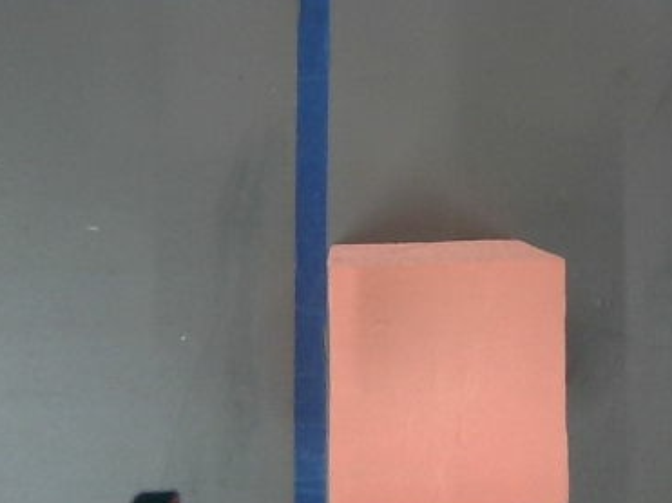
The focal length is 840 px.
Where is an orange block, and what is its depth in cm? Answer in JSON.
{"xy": [448, 386], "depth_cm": 20.8}
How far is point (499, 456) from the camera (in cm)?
20.8
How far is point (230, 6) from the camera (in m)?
0.259
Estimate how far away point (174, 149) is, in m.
0.261
